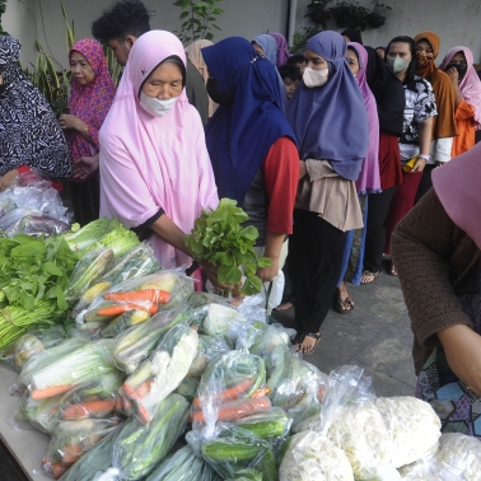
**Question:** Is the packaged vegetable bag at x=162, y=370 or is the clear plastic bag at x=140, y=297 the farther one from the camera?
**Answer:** That's the clear plastic bag.

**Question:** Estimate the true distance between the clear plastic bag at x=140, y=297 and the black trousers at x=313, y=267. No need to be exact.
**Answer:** That's roughly 5ft.

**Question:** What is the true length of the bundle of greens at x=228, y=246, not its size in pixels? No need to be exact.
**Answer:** 1ft end to end.

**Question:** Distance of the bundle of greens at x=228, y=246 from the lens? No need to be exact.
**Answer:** Its depth is about 7ft.

